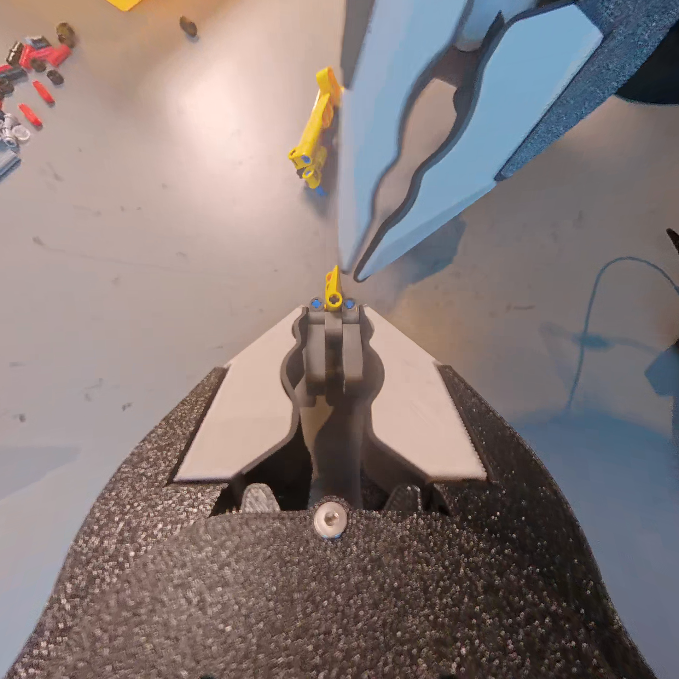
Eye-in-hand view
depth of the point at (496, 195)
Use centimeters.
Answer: Around 17.4 centimeters
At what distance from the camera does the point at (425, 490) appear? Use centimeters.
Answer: Around 6.4 centimeters
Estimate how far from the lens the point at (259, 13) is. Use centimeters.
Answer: Around 20.1 centimeters
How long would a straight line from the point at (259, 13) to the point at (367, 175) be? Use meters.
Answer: Around 0.204 meters
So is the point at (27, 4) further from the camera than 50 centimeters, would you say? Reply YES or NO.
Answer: NO
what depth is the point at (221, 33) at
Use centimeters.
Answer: Around 19.7 centimeters
